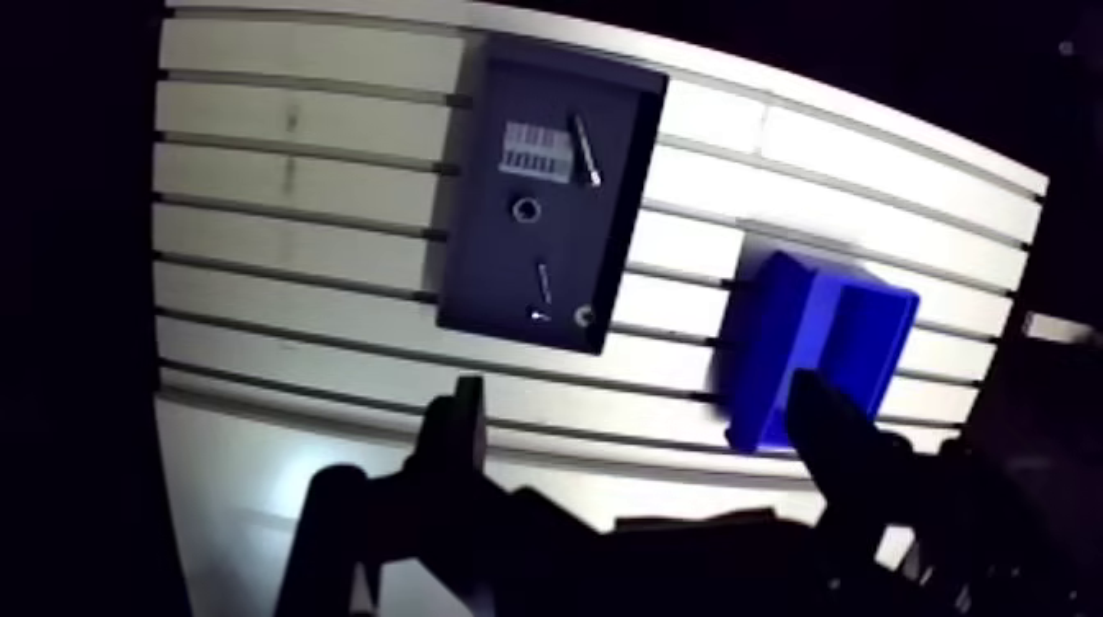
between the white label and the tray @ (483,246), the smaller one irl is the white label.
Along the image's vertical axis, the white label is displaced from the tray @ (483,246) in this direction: up.
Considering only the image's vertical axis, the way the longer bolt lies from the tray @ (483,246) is up.
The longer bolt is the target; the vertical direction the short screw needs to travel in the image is up.
